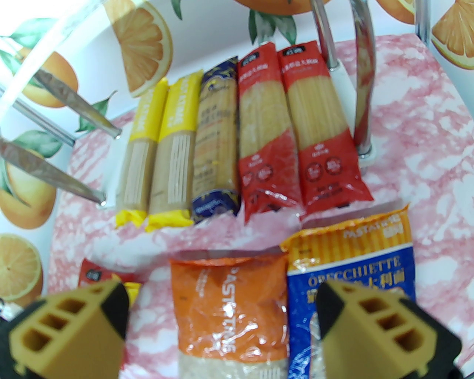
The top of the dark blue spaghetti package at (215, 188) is 10.7 cm above the work surface.
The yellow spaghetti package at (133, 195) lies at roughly 35.2 cm from the camera.
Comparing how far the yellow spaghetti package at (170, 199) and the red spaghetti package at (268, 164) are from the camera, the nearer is the red spaghetti package.
